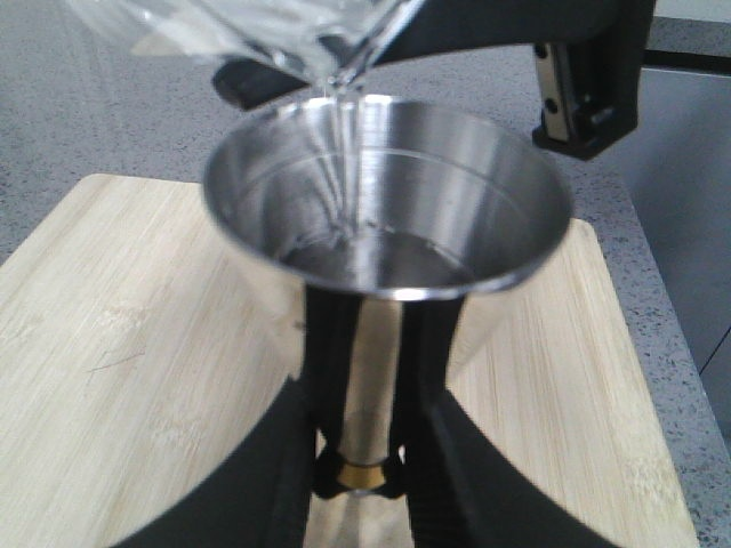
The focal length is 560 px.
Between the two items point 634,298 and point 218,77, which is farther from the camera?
point 634,298

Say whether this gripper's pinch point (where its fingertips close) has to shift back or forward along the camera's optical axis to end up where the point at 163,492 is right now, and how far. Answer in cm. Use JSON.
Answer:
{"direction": "forward", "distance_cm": 6.1}

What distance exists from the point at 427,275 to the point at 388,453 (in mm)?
32

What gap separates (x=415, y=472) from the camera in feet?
0.339

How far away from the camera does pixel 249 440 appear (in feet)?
0.280

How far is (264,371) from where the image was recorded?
8.47 inches

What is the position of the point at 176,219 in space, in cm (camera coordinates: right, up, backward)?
(-9.6, 1.6, -28.5)

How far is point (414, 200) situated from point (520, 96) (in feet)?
1.333

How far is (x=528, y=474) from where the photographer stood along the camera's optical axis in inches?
7.38

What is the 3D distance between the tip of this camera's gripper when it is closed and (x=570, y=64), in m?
0.090

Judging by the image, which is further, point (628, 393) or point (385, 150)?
point (628, 393)

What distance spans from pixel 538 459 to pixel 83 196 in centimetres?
25.1

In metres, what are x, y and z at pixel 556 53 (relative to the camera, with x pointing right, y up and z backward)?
(0.043, 0.045, -0.129)

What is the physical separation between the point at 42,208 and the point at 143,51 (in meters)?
0.262

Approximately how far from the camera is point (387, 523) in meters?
0.170

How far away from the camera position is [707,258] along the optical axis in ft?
2.729

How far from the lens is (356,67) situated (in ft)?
0.307

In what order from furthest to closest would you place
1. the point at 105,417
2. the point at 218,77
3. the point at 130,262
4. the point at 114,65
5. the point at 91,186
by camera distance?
the point at 114,65
the point at 91,186
the point at 130,262
the point at 105,417
the point at 218,77

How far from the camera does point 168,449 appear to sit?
7.45 inches

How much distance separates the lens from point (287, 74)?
0.313 feet

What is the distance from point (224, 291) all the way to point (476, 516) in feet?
0.636

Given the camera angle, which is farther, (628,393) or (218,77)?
(628,393)

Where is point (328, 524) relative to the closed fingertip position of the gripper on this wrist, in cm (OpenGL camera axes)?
(-1.1, -4.8, -5.2)

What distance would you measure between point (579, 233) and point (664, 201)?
0.591 meters

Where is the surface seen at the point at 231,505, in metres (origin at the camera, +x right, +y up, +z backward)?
(-0.016, -0.031, -0.069)

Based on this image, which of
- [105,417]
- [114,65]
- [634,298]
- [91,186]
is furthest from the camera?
[114,65]

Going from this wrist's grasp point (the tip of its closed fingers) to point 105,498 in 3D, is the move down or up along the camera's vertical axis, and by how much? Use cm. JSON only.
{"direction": "down", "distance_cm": 4.3}
